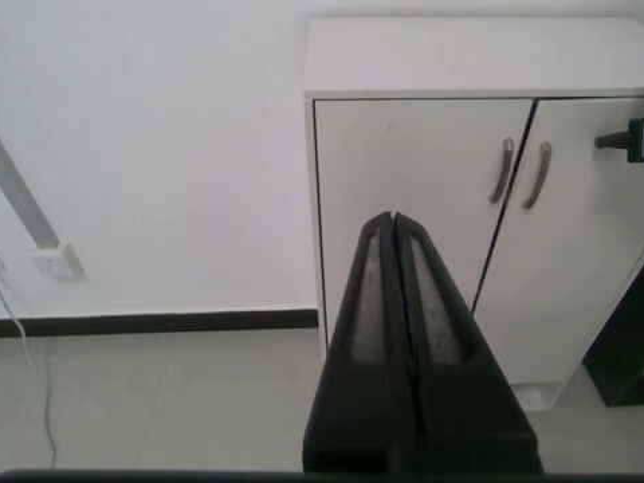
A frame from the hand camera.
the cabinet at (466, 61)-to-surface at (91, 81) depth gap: 26.3 centimeters
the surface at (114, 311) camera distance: 124.3 centimeters
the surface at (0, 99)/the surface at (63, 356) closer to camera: The surface at (0, 99)
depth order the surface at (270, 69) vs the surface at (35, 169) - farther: The surface at (35, 169)
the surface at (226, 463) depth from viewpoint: 104.2 centimeters
